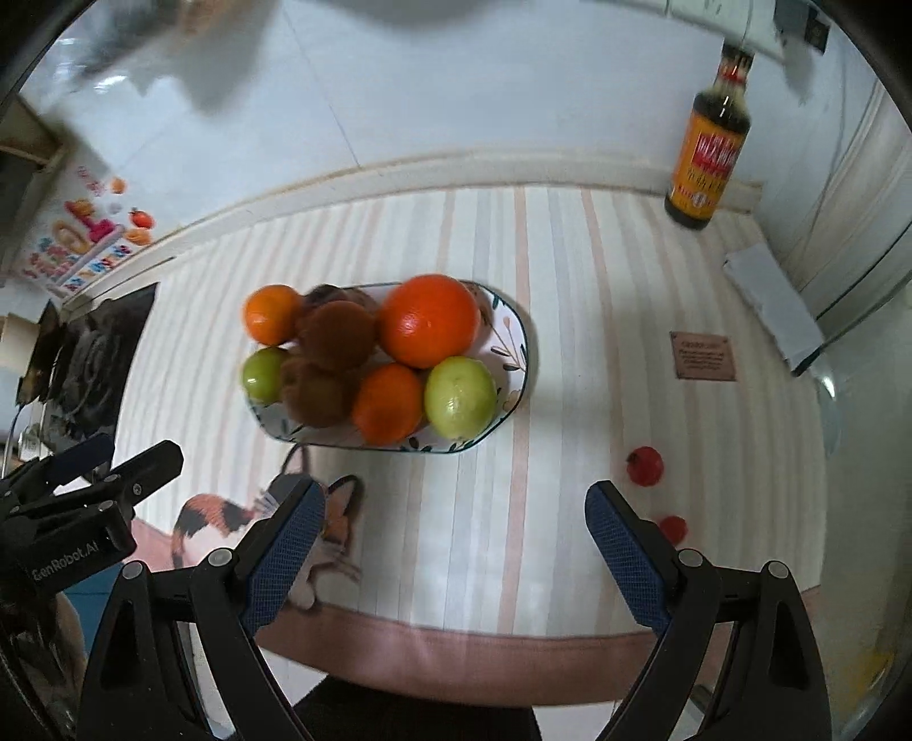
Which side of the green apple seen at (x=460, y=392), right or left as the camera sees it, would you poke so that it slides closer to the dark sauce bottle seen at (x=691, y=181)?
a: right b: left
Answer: b: left
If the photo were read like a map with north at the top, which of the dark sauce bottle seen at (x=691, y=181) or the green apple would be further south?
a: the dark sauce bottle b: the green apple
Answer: b: the green apple
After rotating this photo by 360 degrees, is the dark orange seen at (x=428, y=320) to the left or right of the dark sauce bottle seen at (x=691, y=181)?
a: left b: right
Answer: a: left
